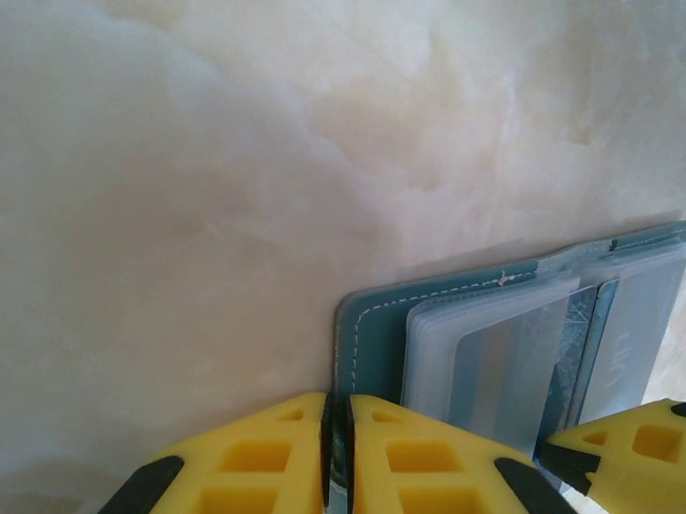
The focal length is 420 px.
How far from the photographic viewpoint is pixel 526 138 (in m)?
0.103

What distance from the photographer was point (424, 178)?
0.090m

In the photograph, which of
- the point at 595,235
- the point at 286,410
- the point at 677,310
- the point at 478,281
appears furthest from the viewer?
the point at 677,310

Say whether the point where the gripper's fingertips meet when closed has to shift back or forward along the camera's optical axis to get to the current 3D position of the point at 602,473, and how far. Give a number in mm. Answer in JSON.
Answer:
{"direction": "forward", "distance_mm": 24}

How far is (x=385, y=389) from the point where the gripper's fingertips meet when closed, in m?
0.012

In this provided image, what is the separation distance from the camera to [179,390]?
7.5 cm

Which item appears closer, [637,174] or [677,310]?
[637,174]

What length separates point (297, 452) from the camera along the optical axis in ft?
0.214

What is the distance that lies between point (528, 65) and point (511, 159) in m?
0.021

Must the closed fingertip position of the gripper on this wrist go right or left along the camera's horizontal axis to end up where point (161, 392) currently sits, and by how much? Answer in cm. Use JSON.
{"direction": "left", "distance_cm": 3.1}

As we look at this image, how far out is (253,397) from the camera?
8.4 cm

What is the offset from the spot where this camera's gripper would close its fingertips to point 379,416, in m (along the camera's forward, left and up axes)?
(-0.014, -0.008, 0.005)

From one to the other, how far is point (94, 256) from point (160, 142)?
0.063 feet

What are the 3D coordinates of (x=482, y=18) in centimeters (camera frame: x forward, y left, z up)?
(8.5, -3.0, 4.9)

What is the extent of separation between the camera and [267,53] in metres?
0.066

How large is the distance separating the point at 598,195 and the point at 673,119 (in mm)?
42

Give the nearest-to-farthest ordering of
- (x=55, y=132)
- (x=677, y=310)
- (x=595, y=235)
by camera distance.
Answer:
(x=55, y=132)
(x=595, y=235)
(x=677, y=310)

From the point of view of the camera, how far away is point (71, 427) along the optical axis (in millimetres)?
67

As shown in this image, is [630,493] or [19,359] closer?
[19,359]

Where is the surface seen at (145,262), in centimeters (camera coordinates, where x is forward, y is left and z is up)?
(6.6, 3.0, 0.0)

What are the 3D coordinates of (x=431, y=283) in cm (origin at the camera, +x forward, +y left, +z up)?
(9.5, -2.2, -0.5)

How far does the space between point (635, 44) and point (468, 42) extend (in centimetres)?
6.4

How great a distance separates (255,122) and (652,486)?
131 millimetres

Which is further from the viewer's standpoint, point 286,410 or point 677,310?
point 677,310

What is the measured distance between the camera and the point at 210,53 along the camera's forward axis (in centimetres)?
6.2

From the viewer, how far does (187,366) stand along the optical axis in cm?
7.4
